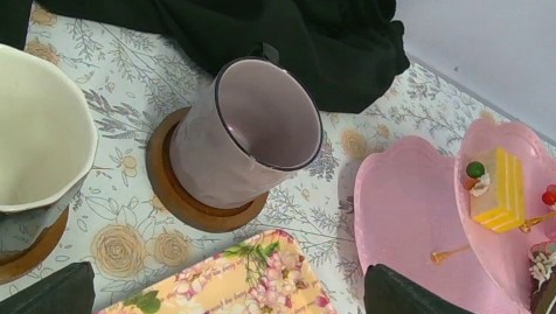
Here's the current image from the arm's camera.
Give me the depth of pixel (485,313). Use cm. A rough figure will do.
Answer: 55
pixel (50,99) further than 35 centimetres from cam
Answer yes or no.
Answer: No
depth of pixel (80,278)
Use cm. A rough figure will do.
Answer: 13
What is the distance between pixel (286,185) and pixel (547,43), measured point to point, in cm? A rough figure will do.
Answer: 45
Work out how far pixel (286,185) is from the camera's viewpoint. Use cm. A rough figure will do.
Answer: 46
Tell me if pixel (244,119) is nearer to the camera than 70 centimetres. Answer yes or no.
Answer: Yes
